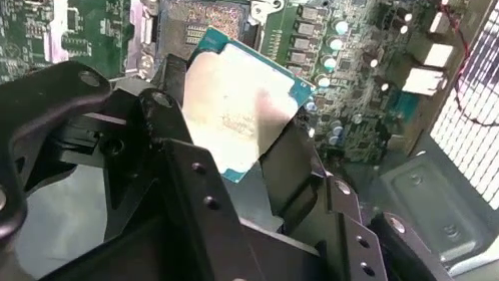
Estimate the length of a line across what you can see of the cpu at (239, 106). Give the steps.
Physical size ≈ 4.4 cm
Edges: (189, 63), (276, 138)
Size in pixels = √((276 − 189)² + (138 − 63)²) = 115 px
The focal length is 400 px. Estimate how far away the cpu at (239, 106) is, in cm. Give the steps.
Depth = focal length × physical size / size in pixels = 400 × 4.4 / 115 = 15.3 cm
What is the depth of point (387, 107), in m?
0.30
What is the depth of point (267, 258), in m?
0.08
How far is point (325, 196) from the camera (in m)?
0.11
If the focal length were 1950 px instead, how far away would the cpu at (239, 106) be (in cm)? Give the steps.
Depth = focal length × physical size / size in pixels = 1950 × 4.4 / 115 = 74.6 cm
